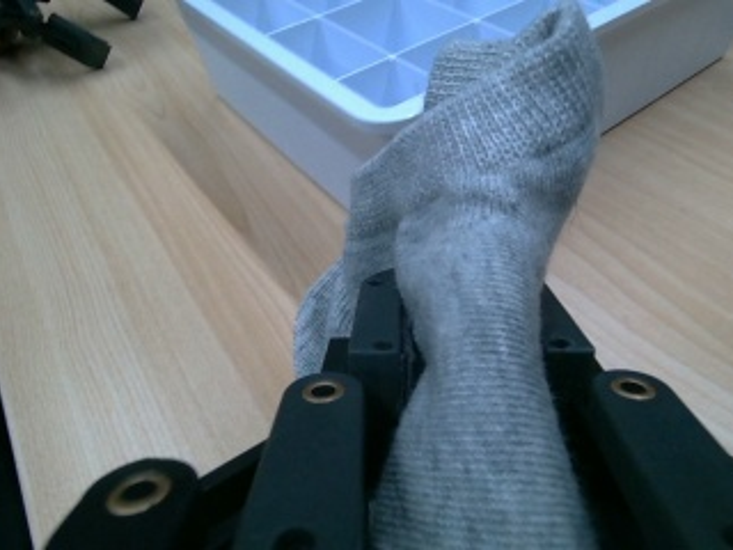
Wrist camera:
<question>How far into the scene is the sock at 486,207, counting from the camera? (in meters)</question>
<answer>0.082</answer>
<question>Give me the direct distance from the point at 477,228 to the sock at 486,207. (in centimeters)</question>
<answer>0.4</answer>
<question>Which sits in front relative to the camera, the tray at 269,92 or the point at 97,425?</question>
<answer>point at 97,425</answer>
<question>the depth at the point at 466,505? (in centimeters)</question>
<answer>6.0</answer>
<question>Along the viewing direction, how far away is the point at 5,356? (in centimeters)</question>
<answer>22.9</answer>
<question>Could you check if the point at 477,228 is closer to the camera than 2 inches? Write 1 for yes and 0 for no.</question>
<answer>0</answer>
